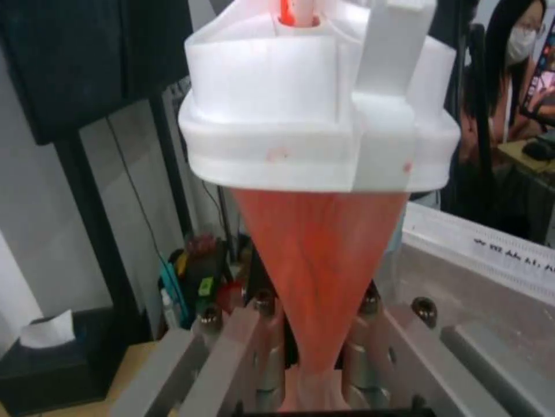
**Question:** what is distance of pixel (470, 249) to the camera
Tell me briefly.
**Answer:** Roughly 10.0 in.

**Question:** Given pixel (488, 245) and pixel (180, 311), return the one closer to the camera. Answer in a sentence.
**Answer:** The nearer one is pixel (488, 245).

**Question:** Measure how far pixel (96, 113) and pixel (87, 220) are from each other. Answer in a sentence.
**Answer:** I'd say 8.6 in.

